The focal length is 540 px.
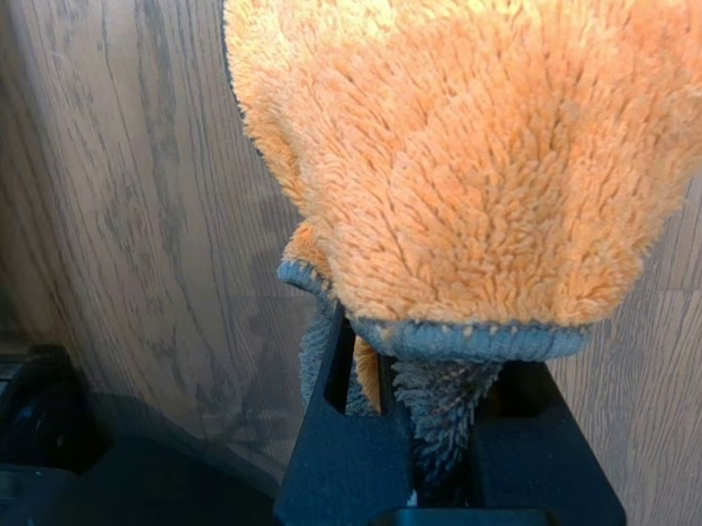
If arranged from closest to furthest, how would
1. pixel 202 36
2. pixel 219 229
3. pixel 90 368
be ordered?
pixel 202 36, pixel 219 229, pixel 90 368

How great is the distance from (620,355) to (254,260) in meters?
0.35

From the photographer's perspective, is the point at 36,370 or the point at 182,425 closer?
the point at 36,370

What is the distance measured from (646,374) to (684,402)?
55 mm

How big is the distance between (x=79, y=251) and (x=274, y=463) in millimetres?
279

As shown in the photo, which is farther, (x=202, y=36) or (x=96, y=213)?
(x=96, y=213)

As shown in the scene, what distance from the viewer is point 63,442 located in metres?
0.51

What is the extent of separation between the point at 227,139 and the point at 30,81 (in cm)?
15.9

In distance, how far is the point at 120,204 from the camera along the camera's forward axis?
467 mm

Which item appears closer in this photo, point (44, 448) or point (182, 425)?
point (44, 448)

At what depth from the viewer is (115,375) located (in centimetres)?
53.3

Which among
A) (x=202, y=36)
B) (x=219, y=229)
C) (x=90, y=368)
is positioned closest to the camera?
(x=202, y=36)

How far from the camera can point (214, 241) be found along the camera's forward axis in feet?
1.55

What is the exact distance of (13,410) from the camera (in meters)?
0.46

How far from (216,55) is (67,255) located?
22.5 cm

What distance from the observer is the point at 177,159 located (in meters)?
0.45

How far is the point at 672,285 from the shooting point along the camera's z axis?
462 millimetres

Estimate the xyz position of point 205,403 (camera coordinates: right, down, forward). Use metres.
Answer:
(-0.144, 0.139, 0.538)

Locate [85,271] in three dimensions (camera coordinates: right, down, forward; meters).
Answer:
(-0.239, 0.008, 0.494)

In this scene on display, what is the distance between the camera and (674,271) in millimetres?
457

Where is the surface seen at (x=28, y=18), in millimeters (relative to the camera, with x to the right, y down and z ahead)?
(-245, -186, 417)

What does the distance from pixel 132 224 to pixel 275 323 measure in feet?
0.49

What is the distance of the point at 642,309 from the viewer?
471 millimetres
